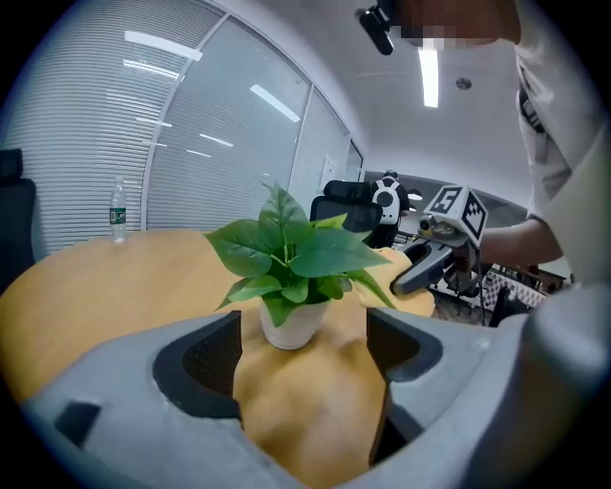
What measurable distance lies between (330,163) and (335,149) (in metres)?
0.259

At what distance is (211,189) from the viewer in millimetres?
809

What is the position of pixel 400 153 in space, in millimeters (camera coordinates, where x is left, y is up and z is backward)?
(-2040, 1935, -2509)

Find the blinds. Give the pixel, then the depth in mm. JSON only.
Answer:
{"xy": [191, 142], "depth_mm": 610}

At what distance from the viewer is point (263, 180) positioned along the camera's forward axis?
1113 millimetres

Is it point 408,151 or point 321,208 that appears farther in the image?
point 408,151

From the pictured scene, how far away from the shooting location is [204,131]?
0.641 metres

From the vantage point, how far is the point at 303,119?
1219 millimetres

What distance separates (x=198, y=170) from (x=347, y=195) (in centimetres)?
98.5

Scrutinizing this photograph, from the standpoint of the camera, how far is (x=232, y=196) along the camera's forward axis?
94.1 centimetres

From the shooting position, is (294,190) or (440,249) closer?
(440,249)

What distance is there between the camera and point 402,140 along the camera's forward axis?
244.0 centimetres

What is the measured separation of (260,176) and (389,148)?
10.265 ft

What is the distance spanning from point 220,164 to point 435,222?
1.098m

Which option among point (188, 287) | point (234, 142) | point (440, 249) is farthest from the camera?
point (234, 142)

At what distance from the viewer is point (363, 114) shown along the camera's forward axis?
7.391ft

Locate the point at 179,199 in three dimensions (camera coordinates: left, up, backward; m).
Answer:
(0.742, 0.254, -0.669)

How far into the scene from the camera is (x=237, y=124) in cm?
78.0
